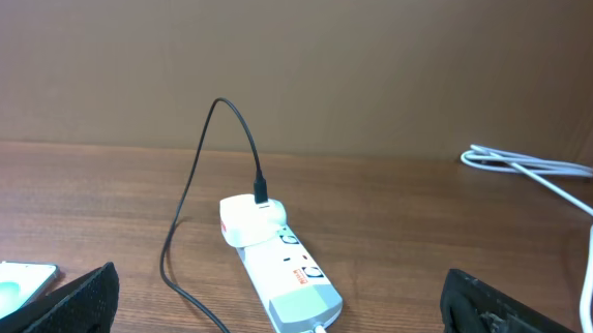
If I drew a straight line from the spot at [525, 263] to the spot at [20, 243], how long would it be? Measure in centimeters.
about 58.6cm
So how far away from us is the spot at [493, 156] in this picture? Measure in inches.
about 25.2in
